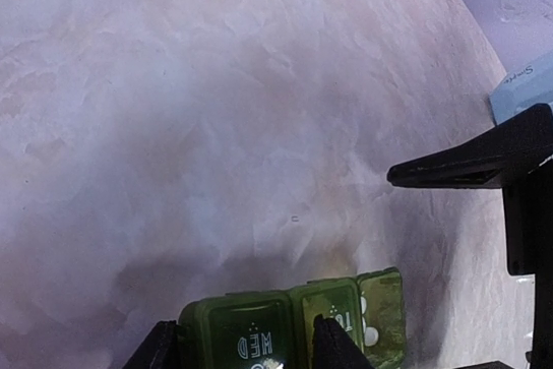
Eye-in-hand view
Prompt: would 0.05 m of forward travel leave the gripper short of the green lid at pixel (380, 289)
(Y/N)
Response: N

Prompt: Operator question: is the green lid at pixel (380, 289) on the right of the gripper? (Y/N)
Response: Y

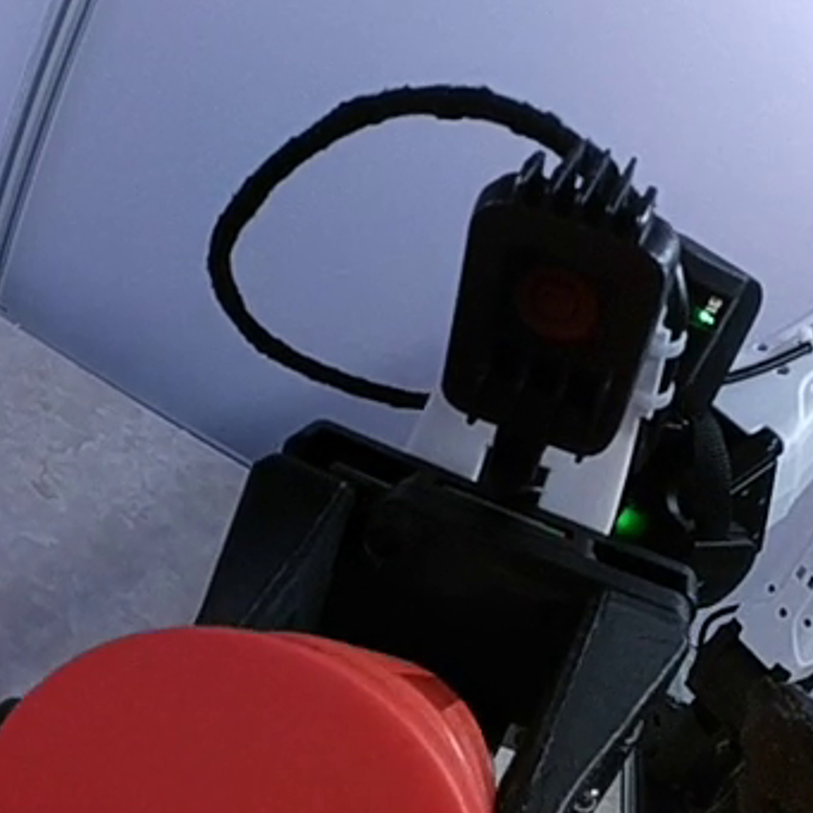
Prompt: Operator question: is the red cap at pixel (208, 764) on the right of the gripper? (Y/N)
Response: N

